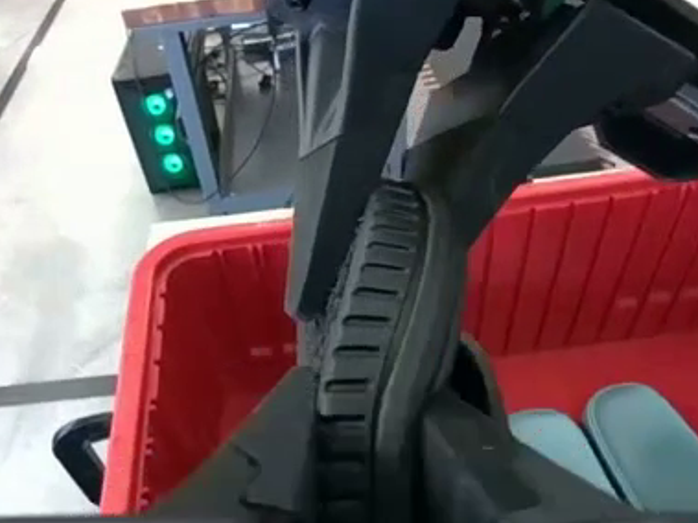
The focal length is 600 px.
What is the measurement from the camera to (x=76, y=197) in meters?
2.300

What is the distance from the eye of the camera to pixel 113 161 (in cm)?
246.6

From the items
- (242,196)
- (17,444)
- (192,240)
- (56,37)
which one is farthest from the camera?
(56,37)

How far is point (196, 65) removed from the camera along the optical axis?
5.678 ft

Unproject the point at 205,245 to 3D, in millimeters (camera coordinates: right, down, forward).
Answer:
(-114, -12, 469)

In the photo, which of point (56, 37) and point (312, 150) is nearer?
point (312, 150)

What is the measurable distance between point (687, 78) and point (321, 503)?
11.0 cm

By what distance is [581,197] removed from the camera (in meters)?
0.503

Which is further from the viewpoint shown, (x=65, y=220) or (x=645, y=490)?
(x=65, y=220)

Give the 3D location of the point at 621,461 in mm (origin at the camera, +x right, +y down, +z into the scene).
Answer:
(226, 166, 500)

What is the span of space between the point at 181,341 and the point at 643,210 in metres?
0.394

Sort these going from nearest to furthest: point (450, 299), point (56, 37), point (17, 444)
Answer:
point (450, 299) < point (17, 444) < point (56, 37)

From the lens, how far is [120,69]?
197.0cm

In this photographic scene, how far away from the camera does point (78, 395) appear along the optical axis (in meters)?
1.618

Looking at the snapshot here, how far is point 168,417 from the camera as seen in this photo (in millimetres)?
386

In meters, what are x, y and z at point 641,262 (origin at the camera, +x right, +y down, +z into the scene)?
(0.263, 0.002, 0.556)

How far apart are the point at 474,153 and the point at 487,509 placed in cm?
6.8

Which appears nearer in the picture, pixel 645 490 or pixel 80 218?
pixel 645 490

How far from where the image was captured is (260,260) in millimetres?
490

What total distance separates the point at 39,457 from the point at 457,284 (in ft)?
5.539

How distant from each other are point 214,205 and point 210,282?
64.68 inches

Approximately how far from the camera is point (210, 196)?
6.683ft

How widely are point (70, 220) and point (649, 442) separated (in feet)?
7.063
